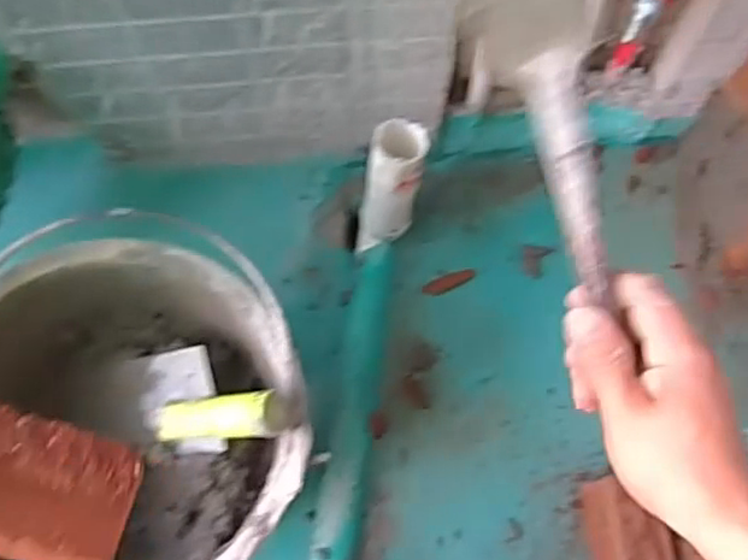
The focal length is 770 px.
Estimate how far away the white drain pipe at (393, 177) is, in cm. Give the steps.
Edges: (398, 117), (362, 253)
True size: about 15.3 cm
Size in pixels = sqrt((398 - 362)^2 + (253 - 117)^2) = 141 px
Depth = focal length * true size / size in pixels = 770 * 15.3 / 141 = 83.6 cm
